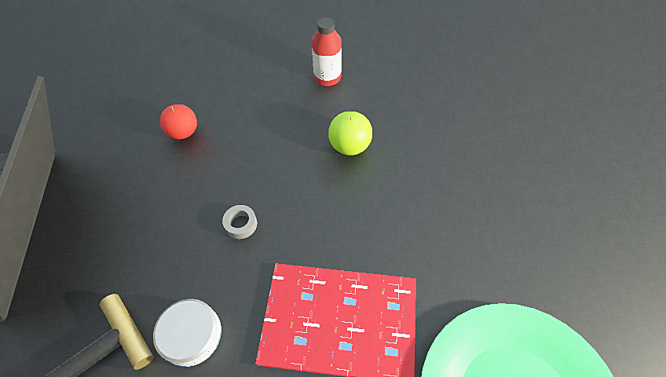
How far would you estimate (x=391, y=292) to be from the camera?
630 millimetres

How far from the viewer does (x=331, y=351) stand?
589mm

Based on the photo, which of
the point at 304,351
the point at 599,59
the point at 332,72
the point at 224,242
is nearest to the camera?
the point at 304,351

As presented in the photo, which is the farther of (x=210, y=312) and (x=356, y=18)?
(x=356, y=18)

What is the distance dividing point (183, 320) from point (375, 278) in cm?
27.5

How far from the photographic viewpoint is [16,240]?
24.62 inches

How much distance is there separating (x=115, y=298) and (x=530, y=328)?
0.585 meters

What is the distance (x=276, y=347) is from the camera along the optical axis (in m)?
0.592

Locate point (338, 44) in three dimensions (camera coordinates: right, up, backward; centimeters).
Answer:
(1.1, 26.4, -79.4)

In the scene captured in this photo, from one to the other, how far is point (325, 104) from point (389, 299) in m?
0.400

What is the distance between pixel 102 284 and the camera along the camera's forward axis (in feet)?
2.141

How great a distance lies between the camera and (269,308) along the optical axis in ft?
2.036

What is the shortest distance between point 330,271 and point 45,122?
1.667 feet

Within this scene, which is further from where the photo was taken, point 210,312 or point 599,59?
point 599,59

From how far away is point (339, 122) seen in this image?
0.727 meters

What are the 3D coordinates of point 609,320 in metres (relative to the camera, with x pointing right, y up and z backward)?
(0.392, -0.188, -0.615)

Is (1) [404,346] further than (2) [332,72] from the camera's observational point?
No

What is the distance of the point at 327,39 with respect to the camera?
780 mm

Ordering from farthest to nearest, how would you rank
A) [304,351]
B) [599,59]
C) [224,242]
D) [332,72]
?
[599,59] > [332,72] > [224,242] > [304,351]

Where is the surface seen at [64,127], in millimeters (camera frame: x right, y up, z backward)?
(-507, 115, -816)

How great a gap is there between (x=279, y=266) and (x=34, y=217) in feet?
1.360

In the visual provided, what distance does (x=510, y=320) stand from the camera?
23.68 inches

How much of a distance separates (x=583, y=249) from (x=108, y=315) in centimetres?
70.9
